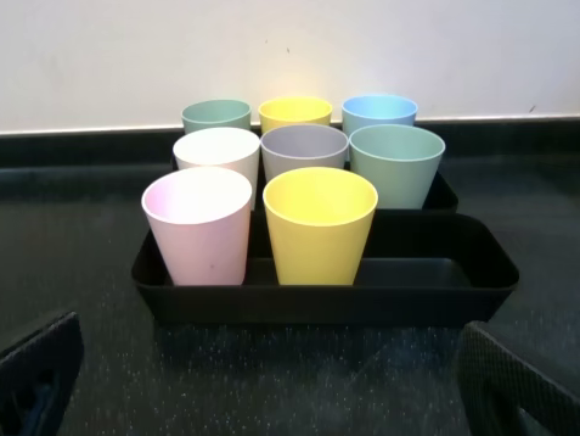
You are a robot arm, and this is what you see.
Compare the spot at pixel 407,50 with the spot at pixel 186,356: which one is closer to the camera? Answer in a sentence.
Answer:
Comparing the spot at pixel 407,50 with the spot at pixel 186,356, the nearer to the camera is the spot at pixel 186,356.
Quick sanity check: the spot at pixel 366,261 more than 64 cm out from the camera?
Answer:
no
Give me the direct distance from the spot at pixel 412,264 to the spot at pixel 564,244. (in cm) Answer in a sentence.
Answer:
The 3D distance between the spot at pixel 412,264 and the spot at pixel 564,244 comes to 14.1 cm.
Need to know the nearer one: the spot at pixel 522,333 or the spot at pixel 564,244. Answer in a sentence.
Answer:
Of the spot at pixel 522,333 and the spot at pixel 564,244, the lower depth value goes to the spot at pixel 522,333.
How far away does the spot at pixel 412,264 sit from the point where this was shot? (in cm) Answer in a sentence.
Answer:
From where the picture was taken, the spot at pixel 412,264 is about 33.4 cm away.
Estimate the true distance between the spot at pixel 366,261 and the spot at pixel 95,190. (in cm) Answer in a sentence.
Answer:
The spot at pixel 366,261 and the spot at pixel 95,190 sit about 31.4 cm from each other.
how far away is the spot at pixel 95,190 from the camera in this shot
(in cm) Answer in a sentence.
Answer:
In camera coordinates, the spot at pixel 95,190 has a depth of 43.8 cm.
